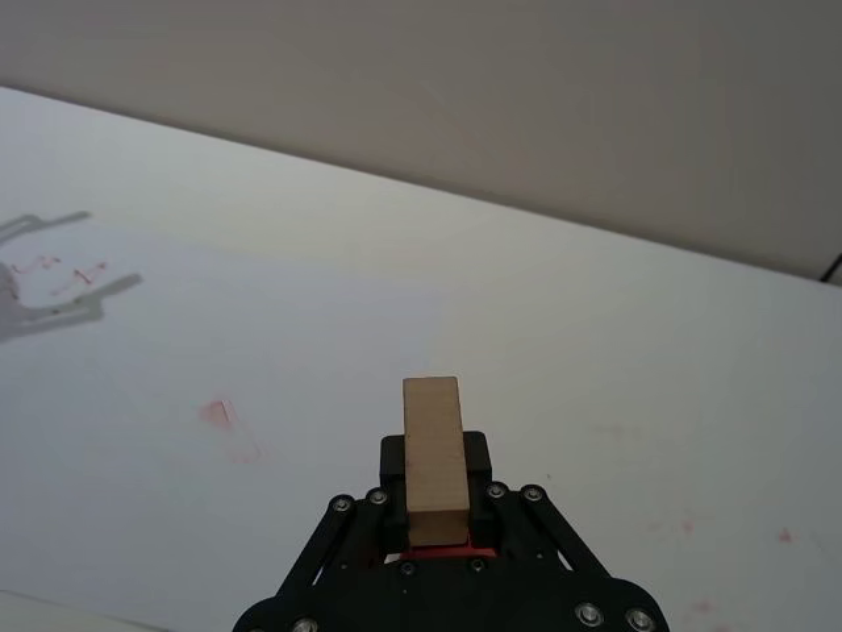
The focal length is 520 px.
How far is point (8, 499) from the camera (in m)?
0.205
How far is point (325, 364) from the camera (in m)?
0.268
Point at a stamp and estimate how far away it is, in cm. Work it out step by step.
Pixel: (433, 436)
Edge pixels: (405, 464), (465, 461)
Span in the image = √((465 − 405)² + (464 − 461)²) = 60 px
Real span ≈ 1.8 cm
Depth = focal length × real span / span in the image = 520 × 1.8 / 60 = 15.6 cm
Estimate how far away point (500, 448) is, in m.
0.244
